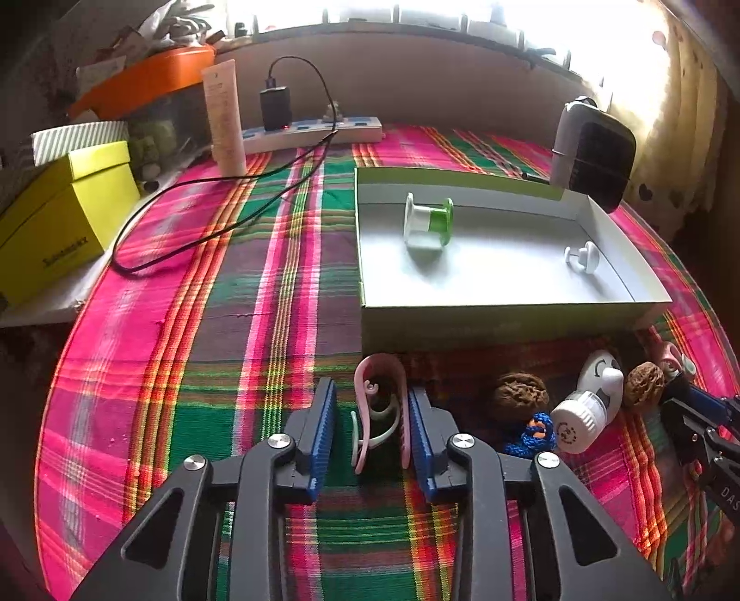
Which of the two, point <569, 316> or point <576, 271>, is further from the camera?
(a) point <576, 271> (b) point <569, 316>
a
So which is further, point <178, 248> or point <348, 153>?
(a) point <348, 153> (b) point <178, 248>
a
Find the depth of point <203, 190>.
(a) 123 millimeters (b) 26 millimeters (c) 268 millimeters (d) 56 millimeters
c
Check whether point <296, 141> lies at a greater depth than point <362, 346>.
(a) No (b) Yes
b
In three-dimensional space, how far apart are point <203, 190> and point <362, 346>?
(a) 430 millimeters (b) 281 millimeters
b
